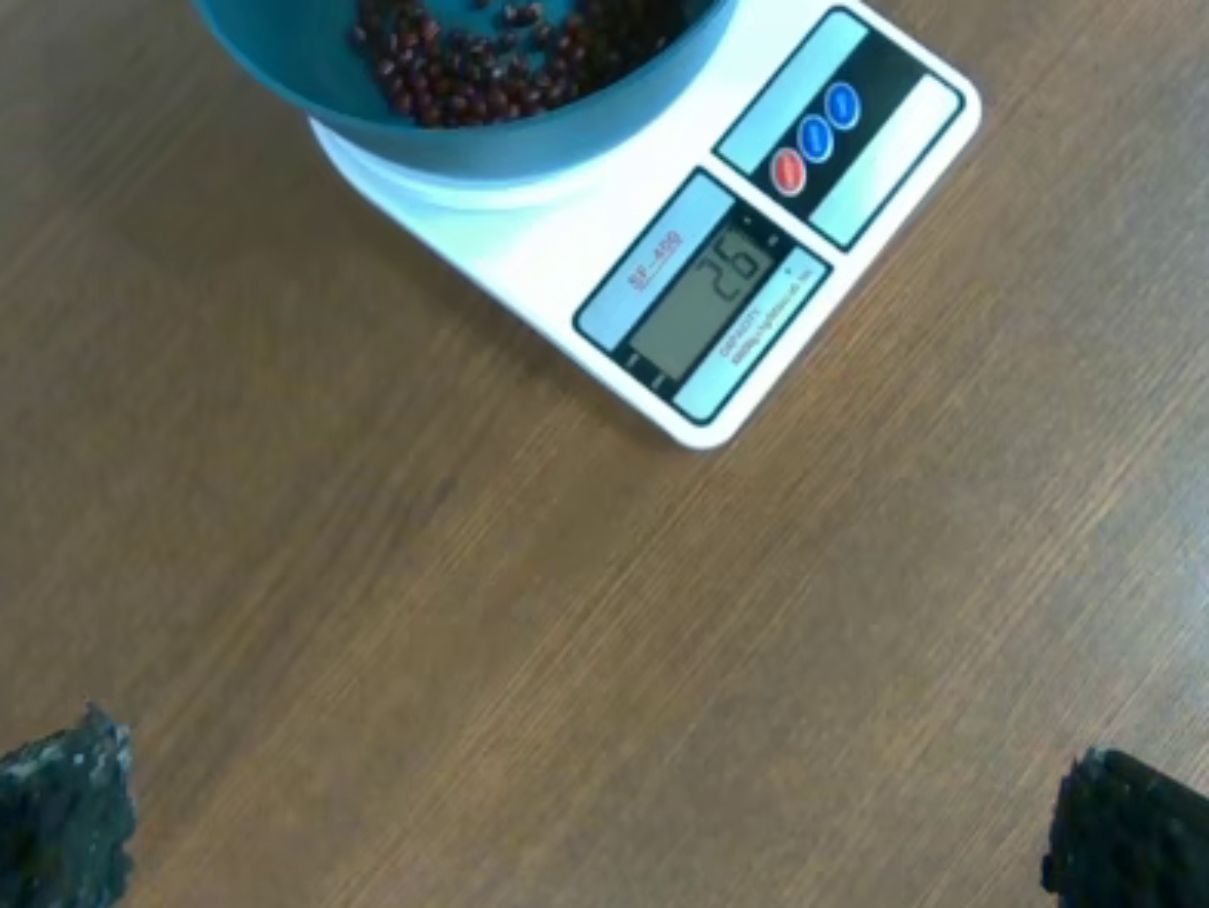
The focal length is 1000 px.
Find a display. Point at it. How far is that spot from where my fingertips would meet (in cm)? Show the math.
Where the fingertips would meet: at (597, 795), depth ≈ 9.5 cm
Display: at (733, 260), depth ≈ 32.1 cm
Forward = object depth − fingertip depth = 32.1 − 9.5 = 22.6 cm
Right of the fingertips ≈ 4.1 cm
Down from the fingertips ≈ -9.2 cm
Distance = √(forward² + right² + down²) = √(22.6² + 4.1² + (-9.2)²) = 24.7 cm
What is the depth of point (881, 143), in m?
0.326
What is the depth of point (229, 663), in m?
0.332
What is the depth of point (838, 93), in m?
0.328
